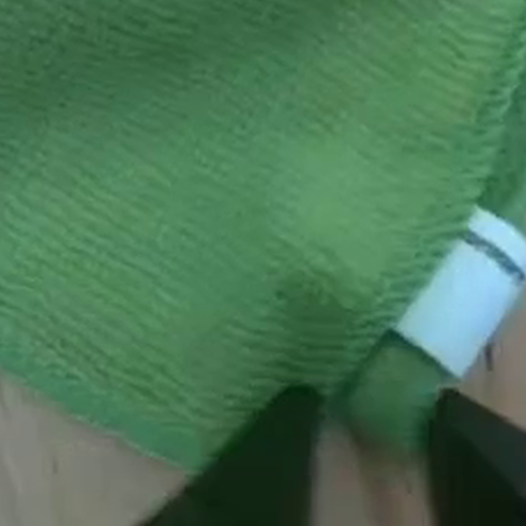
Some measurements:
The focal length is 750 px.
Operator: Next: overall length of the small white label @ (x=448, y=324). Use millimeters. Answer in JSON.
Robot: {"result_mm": 21}
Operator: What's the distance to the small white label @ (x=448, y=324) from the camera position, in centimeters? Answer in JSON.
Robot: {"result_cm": 10.3}
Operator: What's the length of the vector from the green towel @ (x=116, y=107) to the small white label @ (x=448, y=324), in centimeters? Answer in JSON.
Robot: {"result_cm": 5.6}
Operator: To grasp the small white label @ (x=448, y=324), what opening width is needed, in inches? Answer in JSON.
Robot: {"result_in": 0.5}
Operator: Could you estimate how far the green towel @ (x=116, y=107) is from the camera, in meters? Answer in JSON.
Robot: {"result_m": 0.106}
